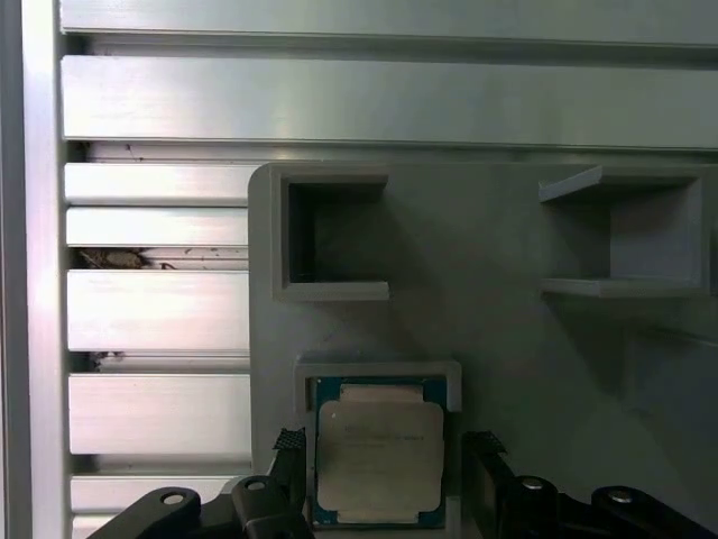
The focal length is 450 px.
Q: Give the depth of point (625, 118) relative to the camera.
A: Around 17.1 centimetres.
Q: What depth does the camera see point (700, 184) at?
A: Point (700, 184) sits about 12.6 centimetres away.
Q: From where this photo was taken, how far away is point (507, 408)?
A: 16.7 centimetres from the camera.
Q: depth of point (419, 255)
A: The camera is 16.3 centimetres from point (419, 255).
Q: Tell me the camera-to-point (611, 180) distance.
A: 12.6 centimetres from the camera.
